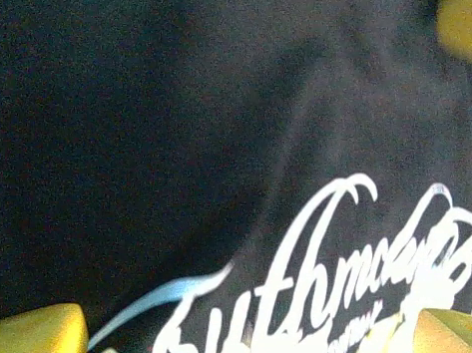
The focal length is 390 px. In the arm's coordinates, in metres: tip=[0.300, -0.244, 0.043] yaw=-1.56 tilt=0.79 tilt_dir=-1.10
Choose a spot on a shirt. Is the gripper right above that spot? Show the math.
Shirt: pixel (174, 126)
Spot straight below the gripper: (197, 298)
Gap right in the image ≈ -0.004 m
Gap up in the image ≈ 0.048 m
Image right, in the arm's axes = (cos(yaw), sin(yaw)) = (cos(-1.56), sin(-1.56)) = (0.011, -1.000)
Image up, in the arm's axes = (-sin(yaw), cos(yaw)) = (1.000, 0.011)
Move = gap right × image right + gap up × image up = -0.004 × (0.011, -1.000) + 0.048 × (1.000, 0.011) = (0.048, 0.005) m
Goal = tip + move = (0.300, -0.244) + (0.048, 0.005) = (0.348, -0.239) m
Length of the move = √(0.048² + 0.005²) = 0.048 m
Lined up (within 0.02 m)? 0.048 ≥ 0.02, so no
